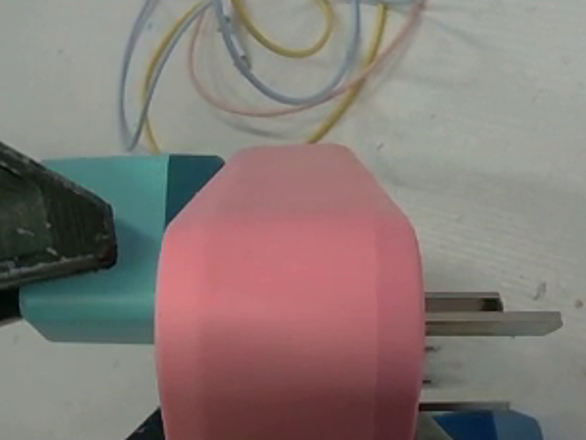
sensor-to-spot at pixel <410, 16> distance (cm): 36.1
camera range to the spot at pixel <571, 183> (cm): 29.4
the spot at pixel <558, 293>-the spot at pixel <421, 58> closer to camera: spot at pixel <558, 293>
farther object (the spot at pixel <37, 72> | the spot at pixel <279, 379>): spot at pixel <37, 72>
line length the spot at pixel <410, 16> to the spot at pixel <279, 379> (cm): 30.5
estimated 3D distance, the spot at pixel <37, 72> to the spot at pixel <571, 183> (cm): 36.2
